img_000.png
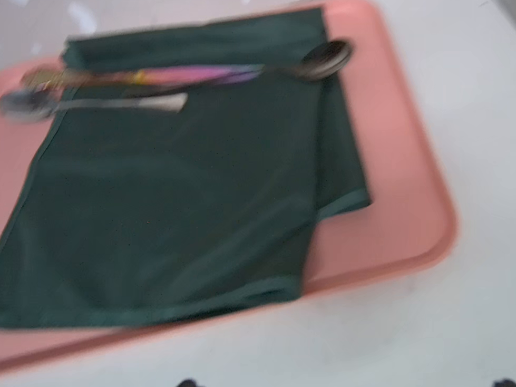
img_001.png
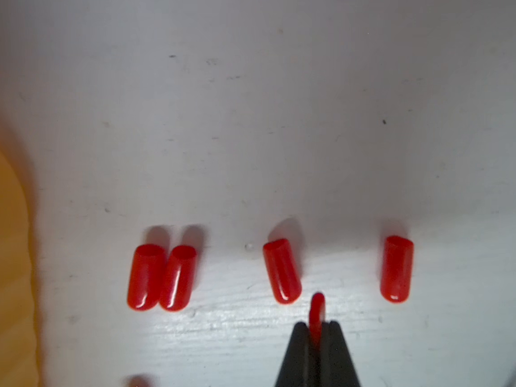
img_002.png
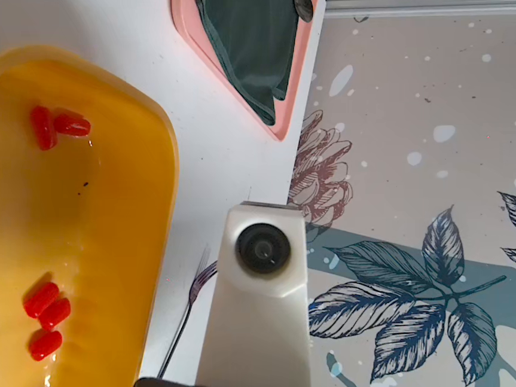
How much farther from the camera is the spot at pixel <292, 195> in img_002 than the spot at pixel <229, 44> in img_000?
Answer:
52.6 cm.
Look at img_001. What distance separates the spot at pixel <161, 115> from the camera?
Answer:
12.7 cm.
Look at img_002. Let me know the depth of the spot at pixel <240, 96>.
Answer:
48.3 cm.
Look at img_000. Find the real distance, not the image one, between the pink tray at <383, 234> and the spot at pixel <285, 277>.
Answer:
7.4 cm.
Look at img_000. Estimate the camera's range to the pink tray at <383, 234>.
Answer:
23.8 cm.
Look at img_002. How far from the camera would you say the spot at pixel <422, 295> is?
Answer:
80.0 cm.
